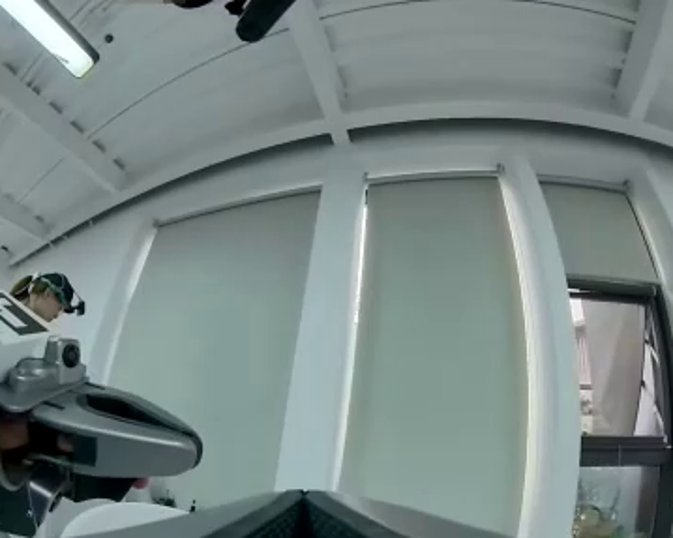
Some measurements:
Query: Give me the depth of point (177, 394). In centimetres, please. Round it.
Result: About 125 centimetres from the camera.
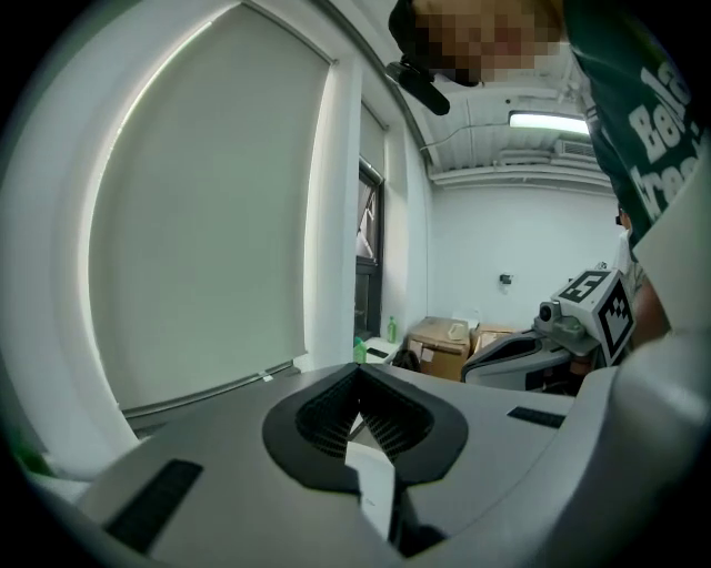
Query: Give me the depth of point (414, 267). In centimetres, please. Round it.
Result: About 144 centimetres from the camera.
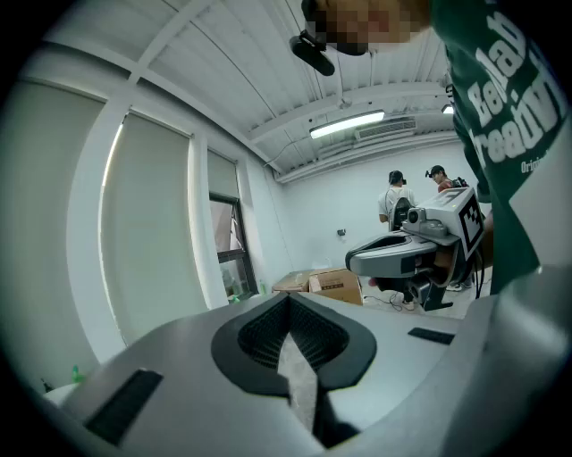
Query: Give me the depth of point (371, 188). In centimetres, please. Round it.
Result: About 240 centimetres from the camera.
